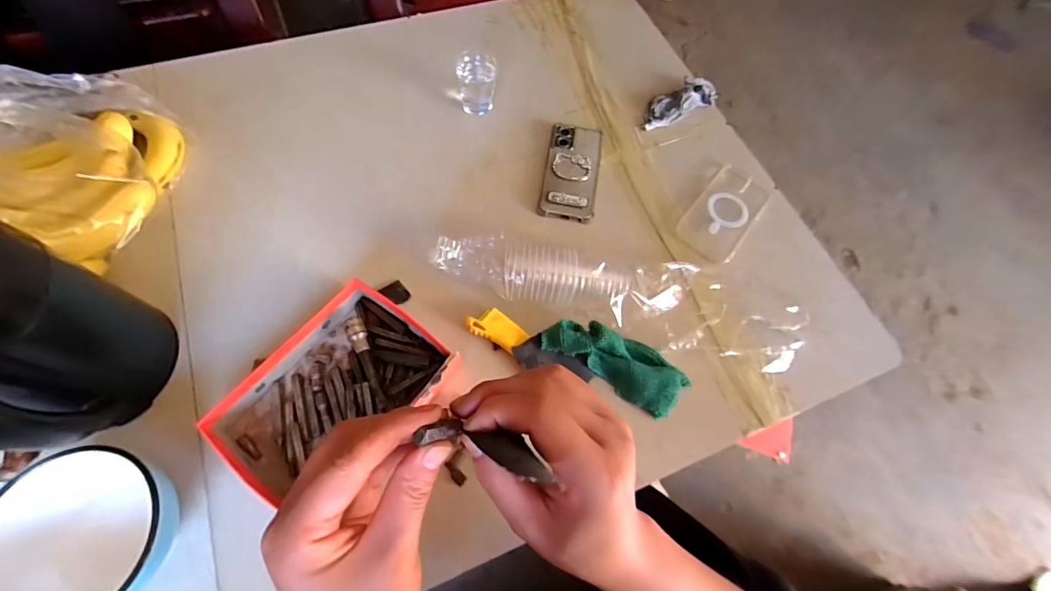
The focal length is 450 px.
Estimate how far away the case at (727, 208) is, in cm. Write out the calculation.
Edge pixels: (747, 176), (697, 252)
Physical span parallel to the image plane ≈ 12.8 cm
Span in the image = √((747 - 697)² + (252 - 176)²) = 91 px
Depth = focal length × physical span / span in the image = 450 × 12.8 / 91 = 63.3 cm
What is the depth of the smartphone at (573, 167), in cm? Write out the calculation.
Edge pixels: (581, 127), (564, 218)
Physical span parallel to the image plane ≈ 13.1 cm
Span in the image = √((581 - 564)² + (218 - 127)²) = 93 px
Depth = focal length × physical span / span in the image = 450 × 13.1 / 93 = 63.4 cm
